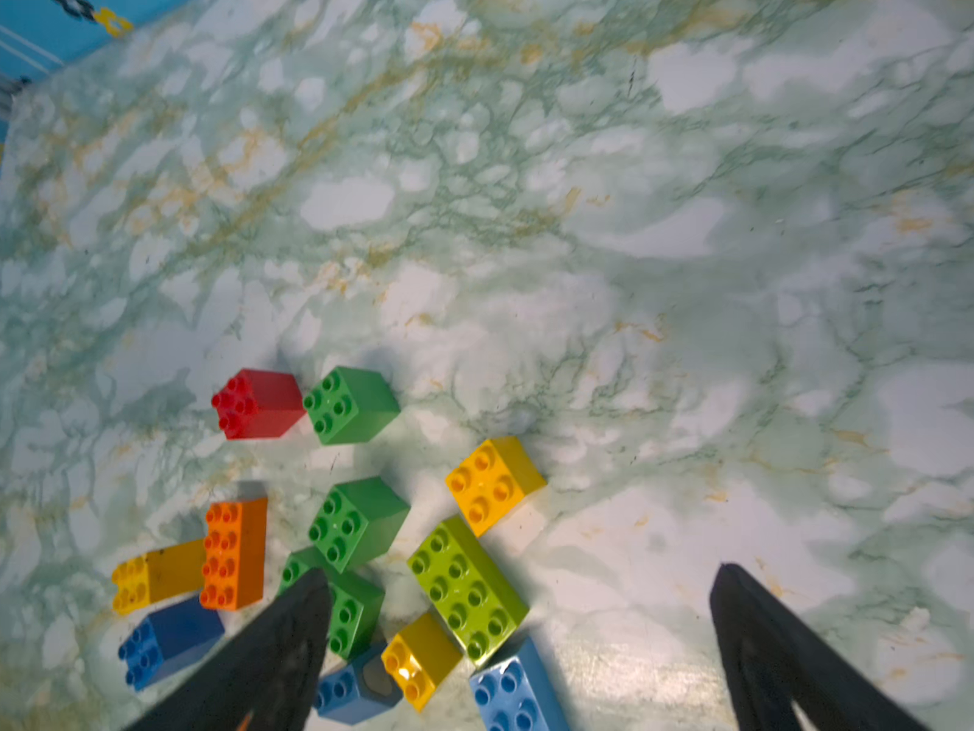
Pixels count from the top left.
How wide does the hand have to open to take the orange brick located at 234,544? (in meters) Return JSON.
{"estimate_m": 0.039}
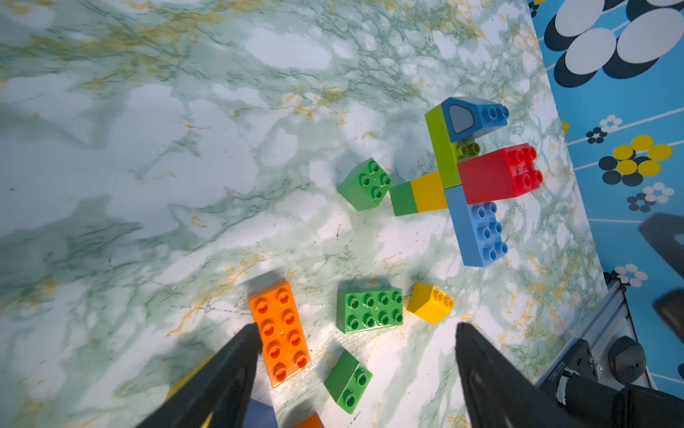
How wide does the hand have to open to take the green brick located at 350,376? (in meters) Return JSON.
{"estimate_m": 0.031}
